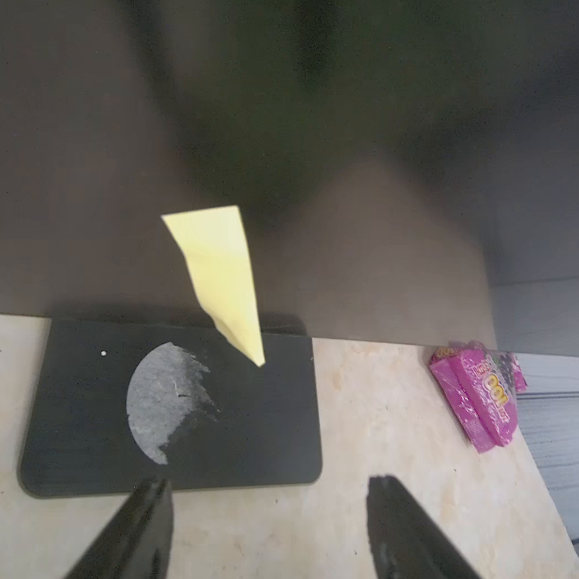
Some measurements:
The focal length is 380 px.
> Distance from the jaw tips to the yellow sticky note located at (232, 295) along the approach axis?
0.044 m
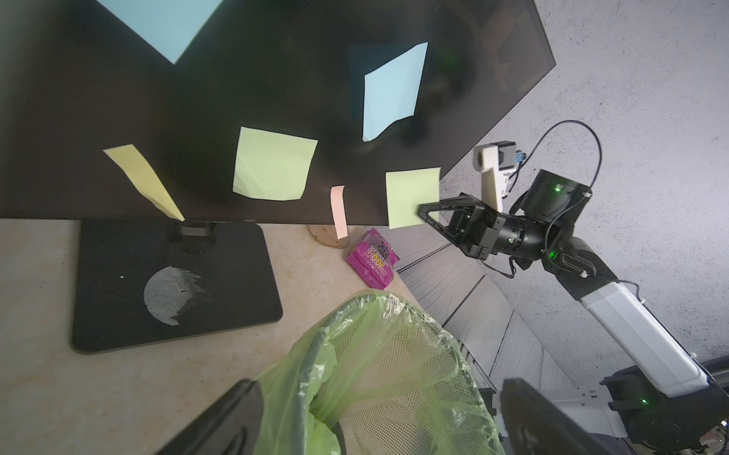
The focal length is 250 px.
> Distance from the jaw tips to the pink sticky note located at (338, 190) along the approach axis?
0.289 m
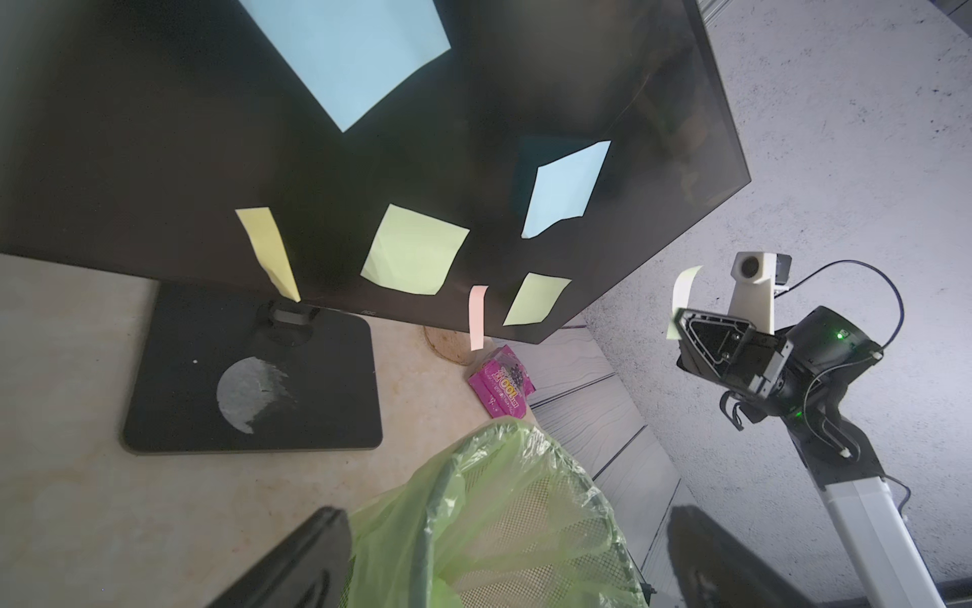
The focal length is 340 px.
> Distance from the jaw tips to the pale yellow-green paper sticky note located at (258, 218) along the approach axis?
0.176 m
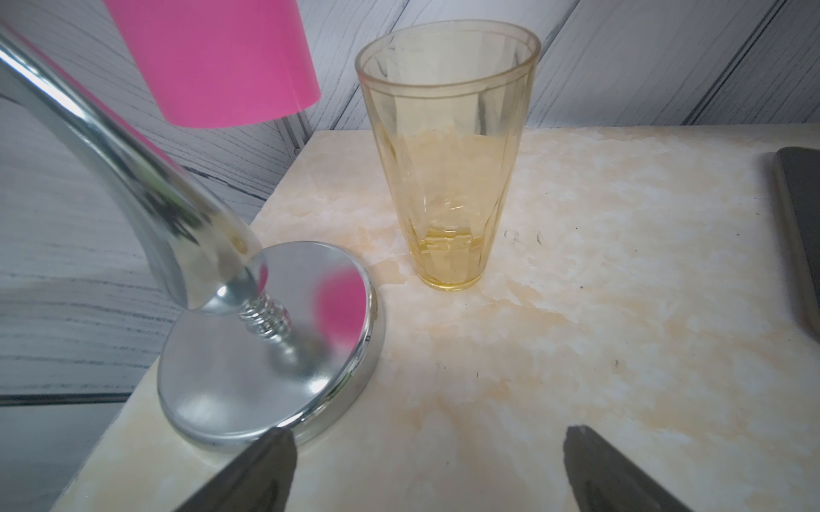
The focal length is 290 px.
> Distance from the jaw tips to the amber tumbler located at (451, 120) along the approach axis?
0.068 m
